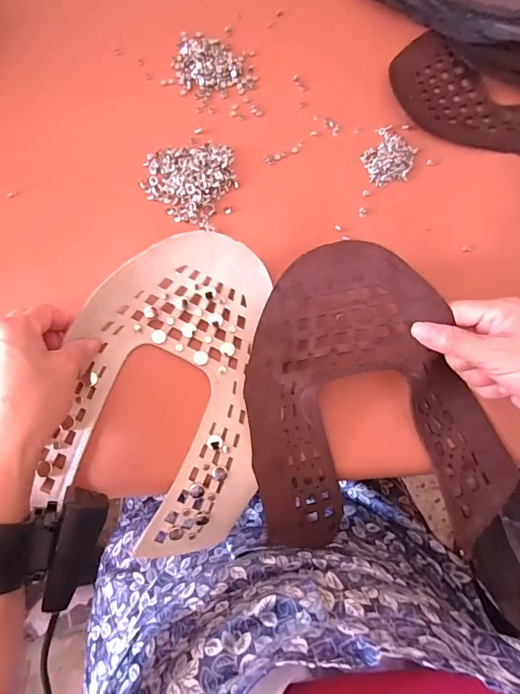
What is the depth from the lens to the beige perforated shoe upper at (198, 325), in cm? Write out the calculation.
Opposite edges: (213, 232), (141, 559)
Physical size across the line of sight ≈ 26.2 cm
Apparent size = √((213 − 141)² + (559 − 232)²) = 335 px
Focal length ≈ 410 px
Depth = focal length × physical size ÷ apparent size = 410 × 26.2 ÷ 335 = 32.1 cm
